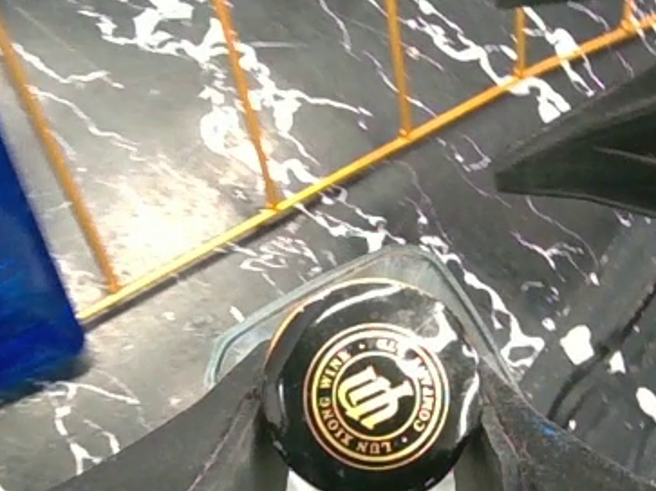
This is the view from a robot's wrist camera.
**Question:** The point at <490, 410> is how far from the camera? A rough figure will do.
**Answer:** 0.11 m.

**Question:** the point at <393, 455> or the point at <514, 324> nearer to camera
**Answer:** The point at <393, 455>.

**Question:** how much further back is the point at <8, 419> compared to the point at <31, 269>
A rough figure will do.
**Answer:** 0.05 m.

